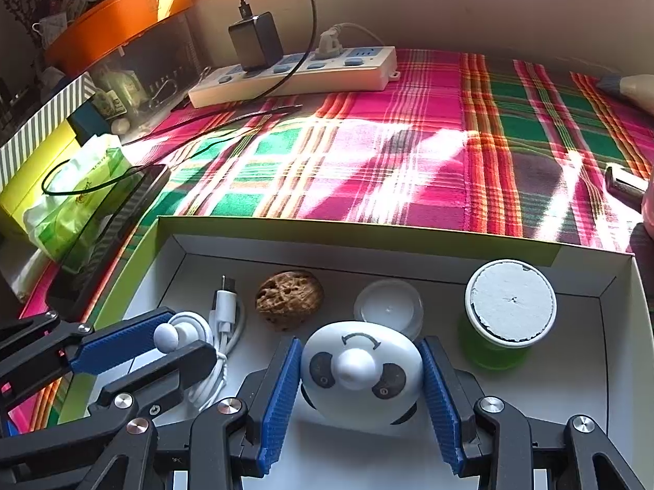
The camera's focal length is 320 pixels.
If the gripper traveled in a straight line from the camera to each object, which trip would be shorter, the power strip or the brown wrinkled nut near [287, 299]?
Options: the brown wrinkled nut | the power strip
the brown wrinkled nut
Suppose a depth sensor read the power strip as exactly as far away as the brown wrinkled nut near [287, 299], and the reading for the brown wrinkled nut near [287, 299] was accurate. Was the reading for the power strip too high or too low?
Options: too low | too high
too low
